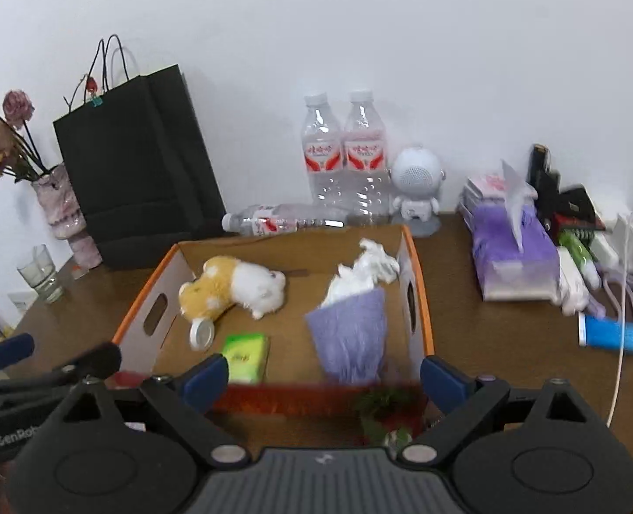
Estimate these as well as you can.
Measured in 3D, the distance from the point at column 299, row 300 to the point at column 456, row 230 is 28.7 centimeters.
The point at column 77, row 420 appears at a camera distance of 6.1 centimeters.
The point at column 456, row 230 has a depth from the camera of 50.6 centimeters.
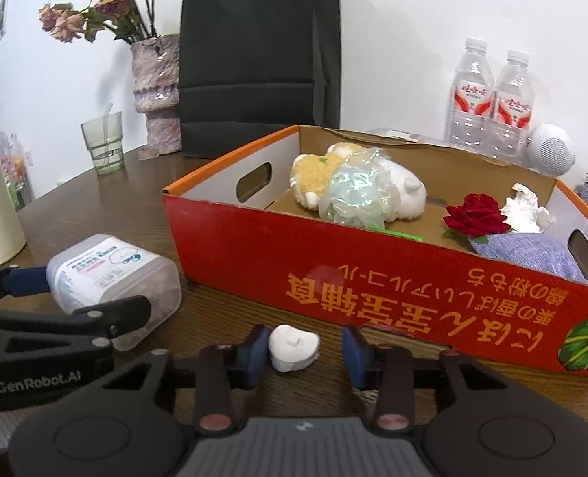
Measured in 3D, the distance from the point at column 385, row 191 to the point at column 453, row 263 is 12.6 centimeters.
The point at column 385, row 191 appears at a camera distance of 24.0 centimeters.
The point at column 453, row 263 has a depth from the camera of 12.4 centimeters.
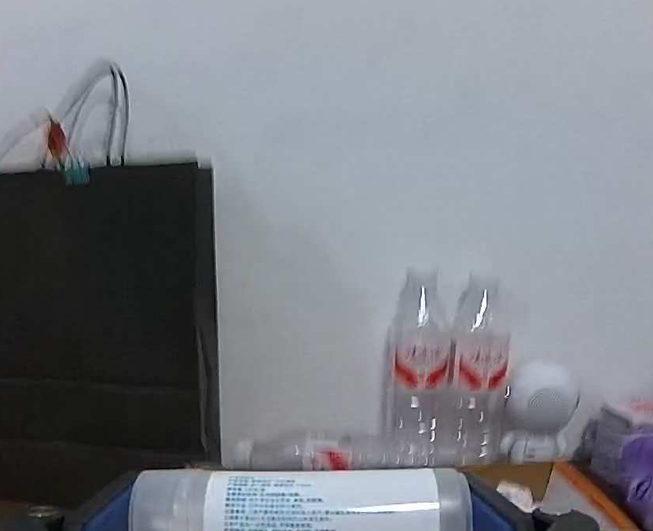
Measured in 3D, the distance from the point at column 168, row 59 to the point at column 133, row 341 is 30.7 centimeters.
The point at column 535, row 365 appears at a camera distance of 60.6 centimeters.
The point at column 168, row 59 has a depth from the camera of 59.4 centimeters.
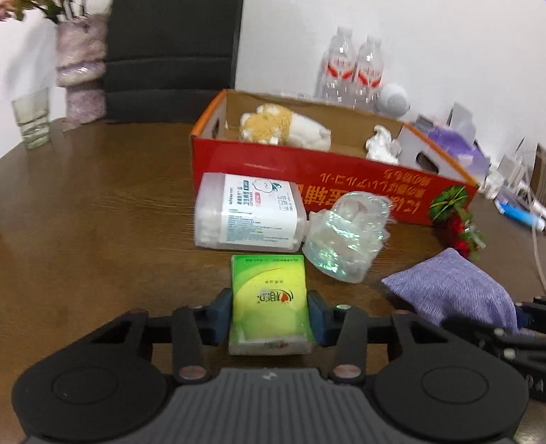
Measured in 3D, the distance from the point at column 109, row 88 to the point at column 131, row 339 is 51.9 centimeters.
The point at column 131, row 339 appears at a camera distance of 7.0 centimeters.
The point at column 392, row 51 has a depth from the camera of 47.6 centimeters.
